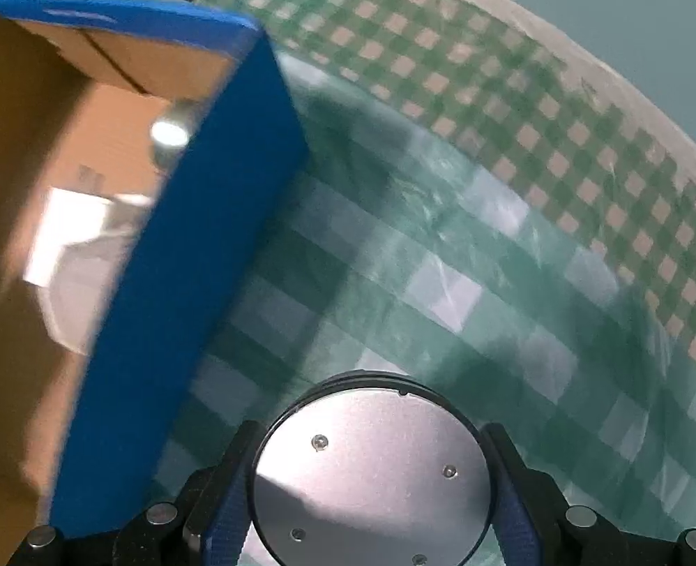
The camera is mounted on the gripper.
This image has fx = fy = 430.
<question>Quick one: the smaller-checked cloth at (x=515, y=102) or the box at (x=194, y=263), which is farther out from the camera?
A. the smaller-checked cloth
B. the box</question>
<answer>A</answer>
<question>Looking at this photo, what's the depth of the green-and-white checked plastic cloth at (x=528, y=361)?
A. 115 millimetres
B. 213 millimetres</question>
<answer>B</answer>
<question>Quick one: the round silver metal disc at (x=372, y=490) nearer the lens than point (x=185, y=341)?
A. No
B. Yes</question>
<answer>B</answer>
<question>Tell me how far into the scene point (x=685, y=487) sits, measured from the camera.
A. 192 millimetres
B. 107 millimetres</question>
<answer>A</answer>
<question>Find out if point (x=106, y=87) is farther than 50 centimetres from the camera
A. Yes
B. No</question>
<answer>B</answer>
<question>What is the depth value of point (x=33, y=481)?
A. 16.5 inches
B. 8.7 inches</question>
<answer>B</answer>
